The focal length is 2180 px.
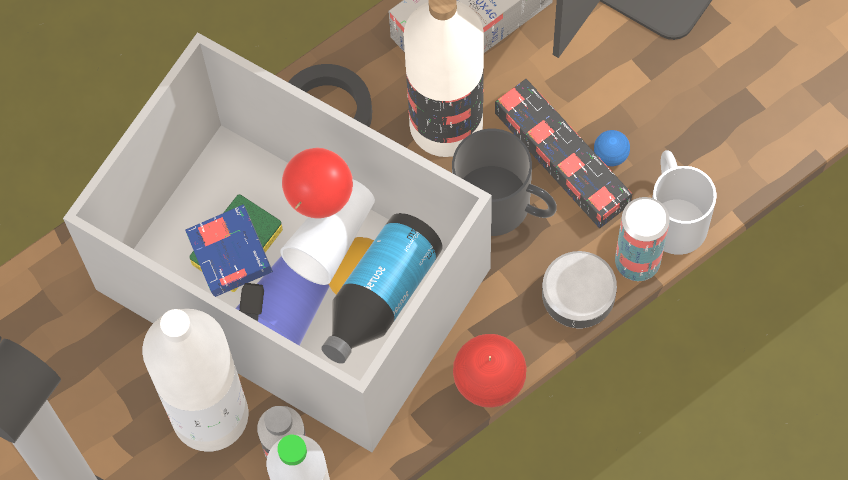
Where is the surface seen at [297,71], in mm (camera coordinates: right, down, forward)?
(-153, -204, 2646)

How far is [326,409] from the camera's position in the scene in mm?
2413

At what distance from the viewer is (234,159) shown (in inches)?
102.41

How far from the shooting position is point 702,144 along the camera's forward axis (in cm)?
259.8

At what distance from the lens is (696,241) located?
252.2 centimetres

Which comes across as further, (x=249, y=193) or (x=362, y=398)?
(x=249, y=193)

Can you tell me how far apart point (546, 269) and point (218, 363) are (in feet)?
1.525

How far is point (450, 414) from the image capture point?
248.1cm

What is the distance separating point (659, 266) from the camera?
253.0 centimetres

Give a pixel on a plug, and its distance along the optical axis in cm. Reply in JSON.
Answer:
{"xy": [252, 300], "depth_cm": 242.1}

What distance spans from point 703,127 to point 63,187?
1.099 metres

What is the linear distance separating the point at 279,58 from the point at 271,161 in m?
0.767

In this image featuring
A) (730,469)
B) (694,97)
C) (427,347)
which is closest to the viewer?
(427,347)

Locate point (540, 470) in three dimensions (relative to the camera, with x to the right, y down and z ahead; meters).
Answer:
(0.165, 0.326, 3.093)

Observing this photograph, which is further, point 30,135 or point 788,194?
point 30,135

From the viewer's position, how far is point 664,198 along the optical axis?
255.5 centimetres

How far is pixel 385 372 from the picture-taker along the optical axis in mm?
2311

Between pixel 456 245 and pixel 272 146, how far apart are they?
354mm
